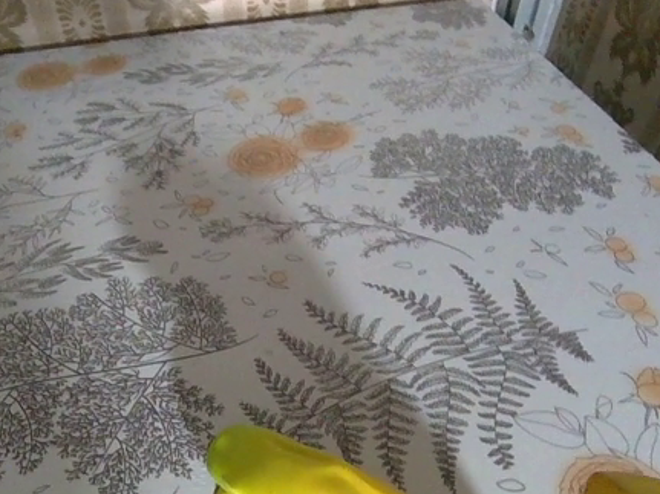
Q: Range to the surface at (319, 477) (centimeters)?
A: Looks like 14.8 cm.
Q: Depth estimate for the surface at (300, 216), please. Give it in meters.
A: The camera is 0.309 m from the surface at (300, 216).
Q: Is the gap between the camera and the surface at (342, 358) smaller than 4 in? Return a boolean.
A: False
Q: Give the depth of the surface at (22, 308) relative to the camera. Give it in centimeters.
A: It's roughly 25.6 cm from the lens.
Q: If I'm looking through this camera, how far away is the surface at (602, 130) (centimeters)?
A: Its depth is about 37.2 cm.
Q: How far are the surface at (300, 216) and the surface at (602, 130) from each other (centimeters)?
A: Straight line: 19.4 cm.
